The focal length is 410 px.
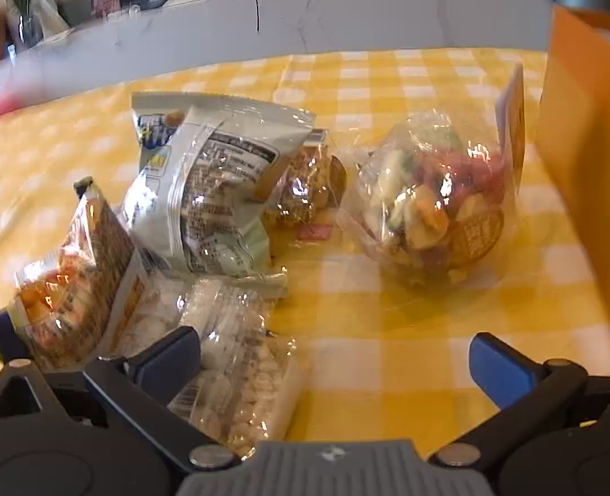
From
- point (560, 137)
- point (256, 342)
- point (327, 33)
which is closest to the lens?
point (256, 342)

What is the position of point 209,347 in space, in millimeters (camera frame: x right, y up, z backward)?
(-37, -38, -157)

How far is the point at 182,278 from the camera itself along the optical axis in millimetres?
193

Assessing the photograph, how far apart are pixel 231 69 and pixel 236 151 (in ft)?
1.040

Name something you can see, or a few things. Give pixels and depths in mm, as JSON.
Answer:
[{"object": "TV console", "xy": [343, 8], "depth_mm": 1345}]

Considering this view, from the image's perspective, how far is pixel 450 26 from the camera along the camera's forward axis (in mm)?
1336

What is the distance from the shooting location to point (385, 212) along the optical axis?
0.171 meters

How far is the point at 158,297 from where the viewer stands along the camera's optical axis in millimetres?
177

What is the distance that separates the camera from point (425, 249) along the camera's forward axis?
16.7cm

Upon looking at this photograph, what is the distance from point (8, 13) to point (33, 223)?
2122mm

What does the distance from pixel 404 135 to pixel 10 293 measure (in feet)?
0.888

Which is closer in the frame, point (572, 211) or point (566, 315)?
point (566, 315)

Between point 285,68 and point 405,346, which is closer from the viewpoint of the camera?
point 405,346

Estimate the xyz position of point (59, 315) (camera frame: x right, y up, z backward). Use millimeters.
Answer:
(-93, -26, -138)

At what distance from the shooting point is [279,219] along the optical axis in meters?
0.237

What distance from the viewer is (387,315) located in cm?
19.6

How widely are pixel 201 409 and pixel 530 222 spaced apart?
204 millimetres

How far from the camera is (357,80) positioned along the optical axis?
1.271 feet
